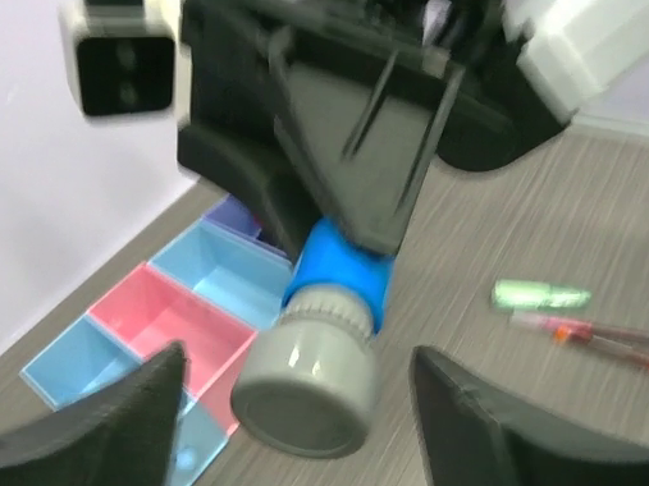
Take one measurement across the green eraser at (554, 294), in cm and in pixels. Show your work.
Physical span ~ 8.8 cm
Edge pixels: (492, 294), (590, 294)
Span in pixels = 590 - 492 = 98 px
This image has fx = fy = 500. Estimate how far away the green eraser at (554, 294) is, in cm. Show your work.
Depth = focal length * physical span / span in pixels = 500 * 8.8 / 98 = 44.9 cm
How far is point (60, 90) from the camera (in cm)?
51.9
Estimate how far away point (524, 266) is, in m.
0.51
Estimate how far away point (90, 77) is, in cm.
20.7
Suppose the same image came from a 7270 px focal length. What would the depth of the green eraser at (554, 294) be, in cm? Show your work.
Depth = focal length * physical span / span in pixels = 7270 * 8.8 / 98 = 652.8 cm
